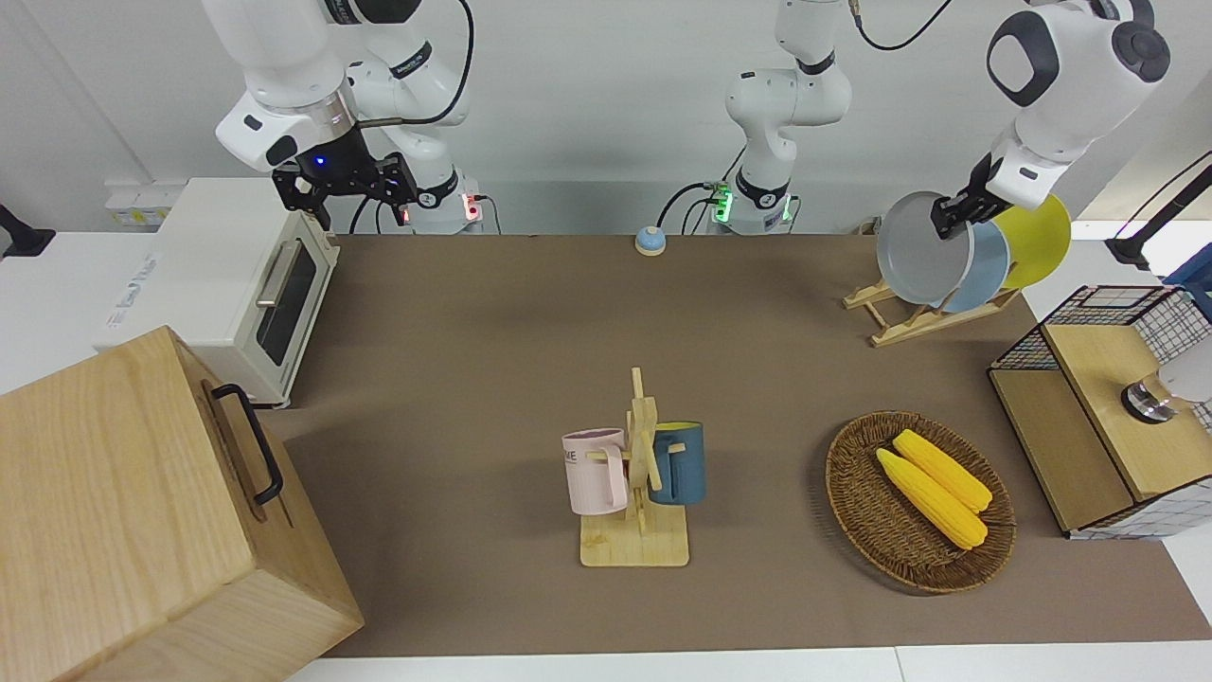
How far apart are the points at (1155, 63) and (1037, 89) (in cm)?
10.1
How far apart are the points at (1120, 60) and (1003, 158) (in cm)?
14.7
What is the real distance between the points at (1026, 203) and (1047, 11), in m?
0.216
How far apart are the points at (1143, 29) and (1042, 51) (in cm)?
8.5
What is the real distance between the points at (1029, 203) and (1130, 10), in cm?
23.2
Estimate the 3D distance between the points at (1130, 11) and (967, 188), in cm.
24.4
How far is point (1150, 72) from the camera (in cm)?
60.5
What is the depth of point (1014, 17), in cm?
69.2
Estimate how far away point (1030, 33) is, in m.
0.670
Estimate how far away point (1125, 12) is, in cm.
67.4
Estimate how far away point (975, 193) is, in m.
0.813
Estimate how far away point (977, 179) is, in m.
0.805
